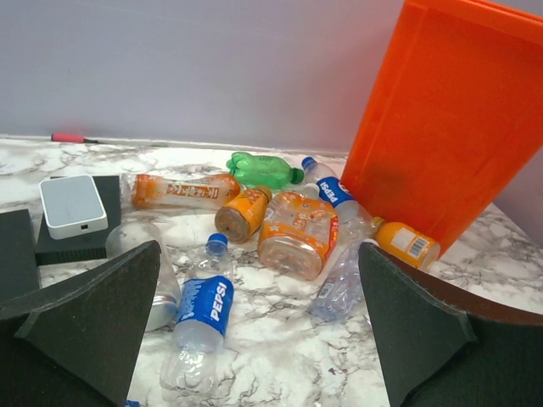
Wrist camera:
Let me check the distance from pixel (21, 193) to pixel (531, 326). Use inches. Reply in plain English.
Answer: That's roughly 24.9 inches.
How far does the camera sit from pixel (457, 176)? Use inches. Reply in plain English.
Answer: I'd estimate 19.7 inches.
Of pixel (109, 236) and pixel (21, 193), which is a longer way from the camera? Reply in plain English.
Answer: That's pixel (21, 193).
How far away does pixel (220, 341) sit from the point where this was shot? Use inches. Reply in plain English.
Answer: Close to 14.5 inches.
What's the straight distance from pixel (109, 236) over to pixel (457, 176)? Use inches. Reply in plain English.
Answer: Somewhere around 19.9 inches.
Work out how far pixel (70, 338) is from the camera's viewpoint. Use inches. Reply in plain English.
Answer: 3.3 inches from the camera.
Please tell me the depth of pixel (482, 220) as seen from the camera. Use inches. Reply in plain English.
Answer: 29.5 inches, roughly.
